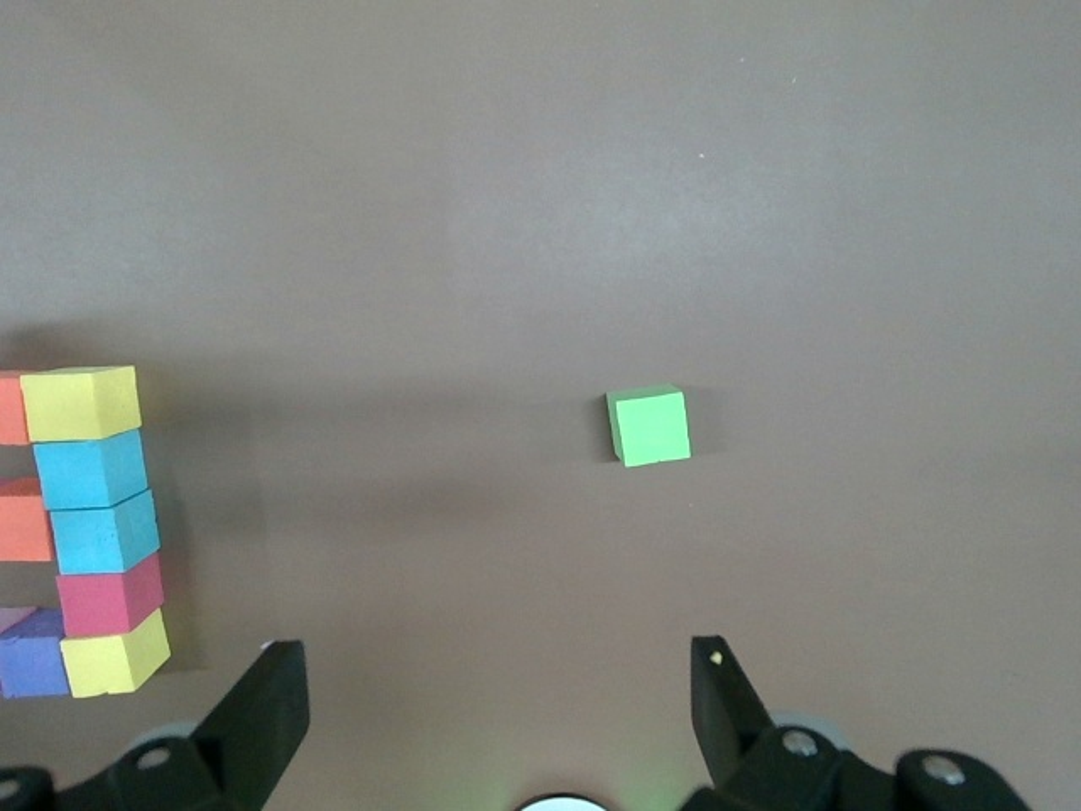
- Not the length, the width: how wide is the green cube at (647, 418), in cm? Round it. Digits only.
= 7
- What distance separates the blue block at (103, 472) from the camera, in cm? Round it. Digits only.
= 57
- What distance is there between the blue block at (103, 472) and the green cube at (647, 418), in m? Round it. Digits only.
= 0.48
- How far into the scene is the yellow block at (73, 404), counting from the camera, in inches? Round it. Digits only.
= 22
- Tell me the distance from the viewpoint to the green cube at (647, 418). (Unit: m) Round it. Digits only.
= 0.57
